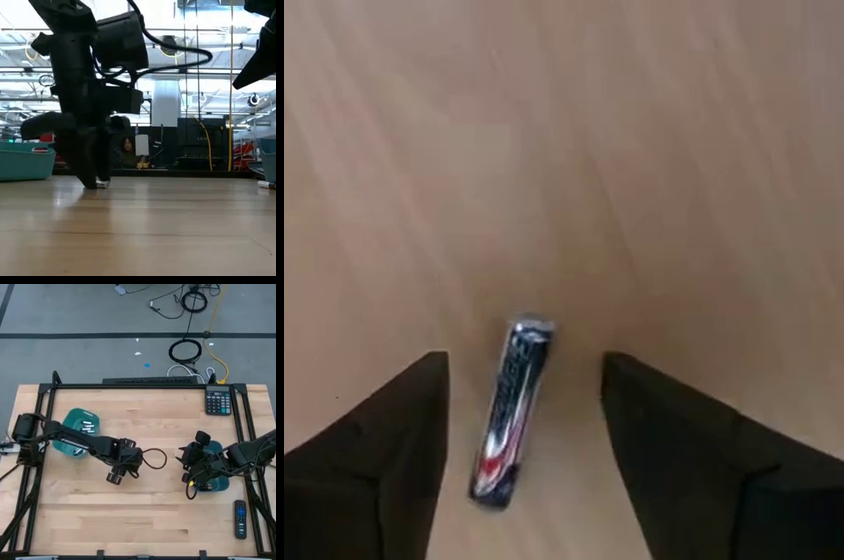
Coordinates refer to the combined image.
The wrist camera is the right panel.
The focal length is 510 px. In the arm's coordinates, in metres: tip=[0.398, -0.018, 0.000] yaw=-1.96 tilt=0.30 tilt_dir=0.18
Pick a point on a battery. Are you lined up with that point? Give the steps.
Battery: pixel (507, 408)
Spot straight below the gripper: (538, 373)
Gap right in the image ~ -0.007 m
Gap up in the image ~ -0.008 m
Image right, in the arm's axes = (cos(yaw), sin(yaw)) = (cos(-1.96), sin(-1.96)) = (-0.379, -0.925)
Image up, in the arm's axes = (-sin(yaw), cos(yaw)) = (0.925, -0.379)
Move = gap right * image right + gap up * image up = -0.007 * (-0.379, -0.925) + (-0.008) * (0.925, -0.379) = (-0.005, 0.010) m
Target = tip + move = (0.398, -0.018) + (-0.005, 0.010) = (0.393, -0.008) m
Length of the move = sqrt((-0.005)**2 + 0.010**2) = 0.011 m
Lined up (within 0.02 m)? 0.011 < 0.02, so yes
